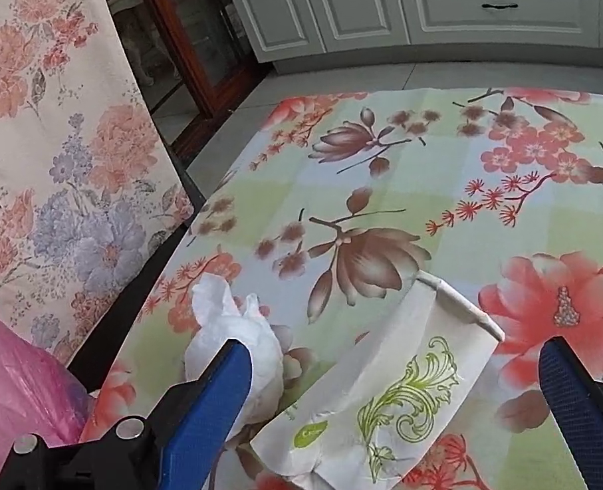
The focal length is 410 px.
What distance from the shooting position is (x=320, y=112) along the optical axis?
338 millimetres

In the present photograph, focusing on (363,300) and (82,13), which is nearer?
(363,300)

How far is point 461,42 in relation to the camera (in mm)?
1325

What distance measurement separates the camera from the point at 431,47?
4.628 ft

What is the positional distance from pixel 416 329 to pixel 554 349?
0.050m

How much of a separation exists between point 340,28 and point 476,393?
1.660 meters

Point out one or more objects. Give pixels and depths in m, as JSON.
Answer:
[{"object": "tissue", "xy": [234, 324], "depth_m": 0.171}]

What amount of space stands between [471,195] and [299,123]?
171mm

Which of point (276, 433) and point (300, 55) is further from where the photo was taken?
point (300, 55)

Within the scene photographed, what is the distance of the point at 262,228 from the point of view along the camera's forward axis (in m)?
0.272

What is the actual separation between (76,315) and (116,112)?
28.3 centimetres

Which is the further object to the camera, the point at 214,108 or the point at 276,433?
the point at 214,108

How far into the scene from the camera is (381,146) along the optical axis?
278 mm

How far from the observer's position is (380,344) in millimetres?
132

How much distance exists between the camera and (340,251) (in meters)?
0.234

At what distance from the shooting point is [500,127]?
246 mm

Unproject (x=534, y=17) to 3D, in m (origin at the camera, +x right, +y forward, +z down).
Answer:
(0.766, 1.094, -0.805)

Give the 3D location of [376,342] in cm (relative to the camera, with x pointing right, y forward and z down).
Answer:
(2.4, 13.3, 3.3)
